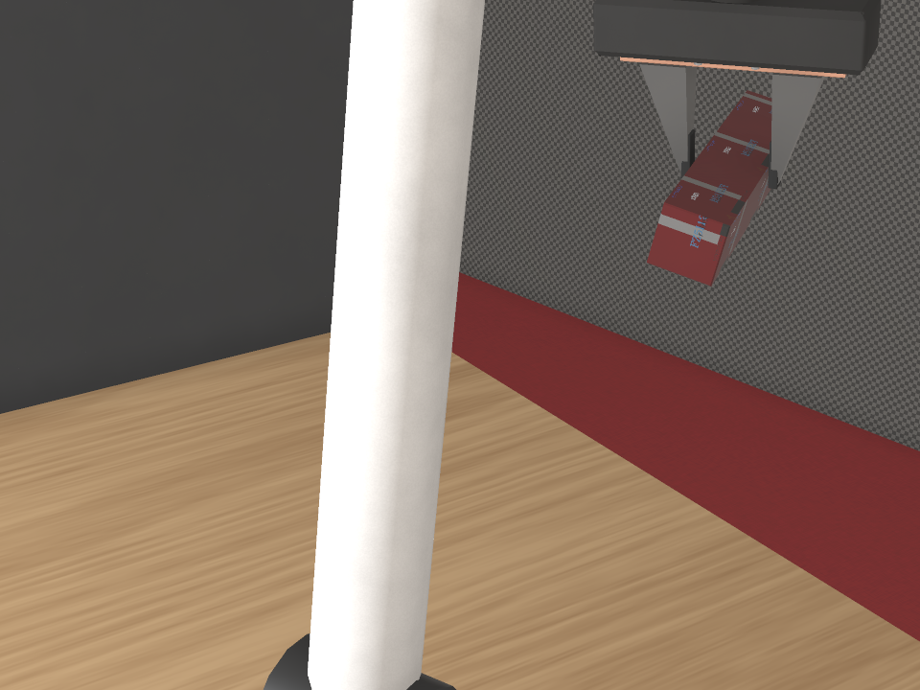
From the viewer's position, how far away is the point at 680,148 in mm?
1031

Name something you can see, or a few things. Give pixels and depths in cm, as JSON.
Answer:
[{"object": "box", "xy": [717, 195], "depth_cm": 96.8}]

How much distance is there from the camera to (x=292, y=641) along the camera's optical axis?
1.03 m

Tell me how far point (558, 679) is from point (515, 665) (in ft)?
0.09

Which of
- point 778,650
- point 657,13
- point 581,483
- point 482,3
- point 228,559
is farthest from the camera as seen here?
point 581,483

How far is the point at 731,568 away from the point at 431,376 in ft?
1.52

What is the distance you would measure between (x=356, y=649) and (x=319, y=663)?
0.03 m

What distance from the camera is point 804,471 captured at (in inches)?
121.13

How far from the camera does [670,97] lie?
1.01 m

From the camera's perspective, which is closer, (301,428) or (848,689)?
(848,689)

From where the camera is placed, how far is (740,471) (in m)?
3.07

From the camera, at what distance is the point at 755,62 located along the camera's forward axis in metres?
0.97

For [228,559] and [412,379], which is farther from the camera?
[228,559]

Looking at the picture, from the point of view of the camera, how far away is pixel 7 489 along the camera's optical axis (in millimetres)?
1183

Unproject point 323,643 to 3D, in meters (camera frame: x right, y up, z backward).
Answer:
(-0.063, -0.138, -0.776)

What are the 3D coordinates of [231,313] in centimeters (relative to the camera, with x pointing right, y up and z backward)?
(-18.7, 2.6, -138.0)

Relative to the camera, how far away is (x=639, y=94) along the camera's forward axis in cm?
338.5

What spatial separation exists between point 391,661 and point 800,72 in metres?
0.43
